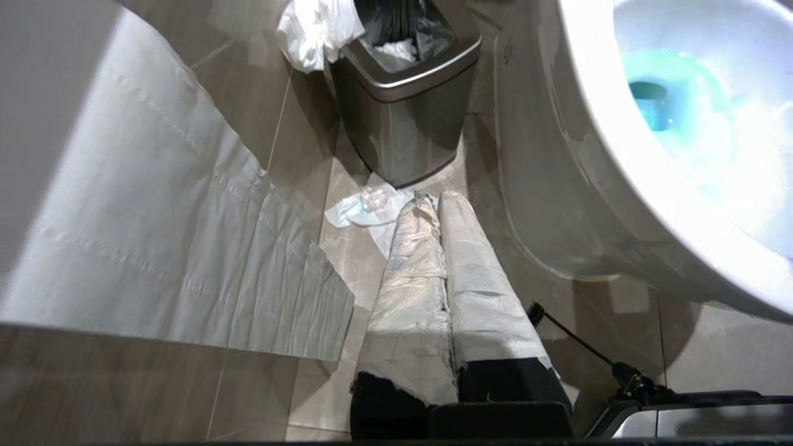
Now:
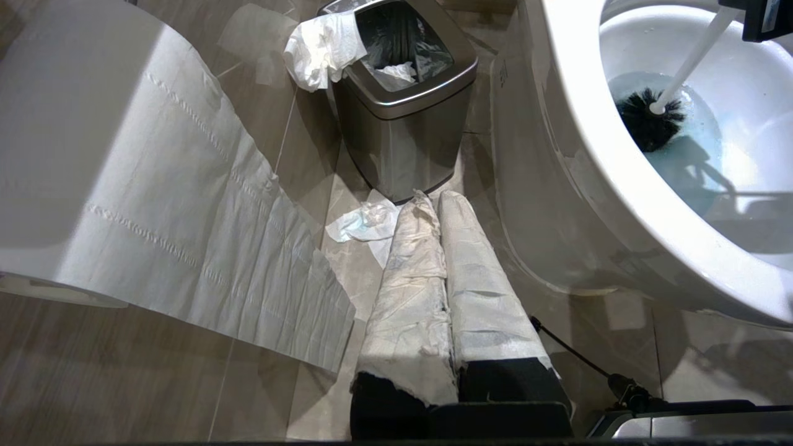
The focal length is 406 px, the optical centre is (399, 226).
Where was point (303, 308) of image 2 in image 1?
[300, 304]
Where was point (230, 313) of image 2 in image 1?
[219, 322]
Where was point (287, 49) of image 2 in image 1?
[280, 28]
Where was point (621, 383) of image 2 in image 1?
[625, 372]
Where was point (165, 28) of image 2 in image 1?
[125, 13]
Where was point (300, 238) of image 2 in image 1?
[294, 233]
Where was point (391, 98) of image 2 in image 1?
[391, 80]
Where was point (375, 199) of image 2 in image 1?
[375, 183]
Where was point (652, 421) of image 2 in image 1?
[658, 414]
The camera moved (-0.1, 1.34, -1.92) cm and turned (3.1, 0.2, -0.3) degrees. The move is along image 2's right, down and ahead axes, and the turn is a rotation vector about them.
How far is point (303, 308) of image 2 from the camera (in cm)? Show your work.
Same point in image 1: (300, 304)
Lens distortion: small
Corrected for the turn = (300, 304) rotated by (-3.1, -0.2, 0.3) degrees = (297, 327)
Parallax in y = 327 - 308 = 19 px
Pixels from centre = 327 - 226 = 101 px
Depth = (focal length · move down - pixels from centre · move ahead) / parallax = (406 · 1.34 - 101 · (-1.92)) / 19 = (544.04 - (-193.92)) / 19 = 737.96 / 19 = 38.8 cm
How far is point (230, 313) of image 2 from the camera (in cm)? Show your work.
Same point in image 1: (219, 322)
Lens distortion: small
Corrected for the turn = (219, 322) rotated by (-3.1, -0.2, 0.3) degrees = (214, 345)
Parallax in y = 345 - 313 = 32 px
Pixels from centre = 345 - 226 = 119 px
Depth = (focal length · move down - pixels from centre · move ahead) / parallax = (406 · 1.34 - 119 · (-1.92)) / 32 = (544.04 - (-228.48)) / 32 = 772.52 / 32 = 24.1 cm
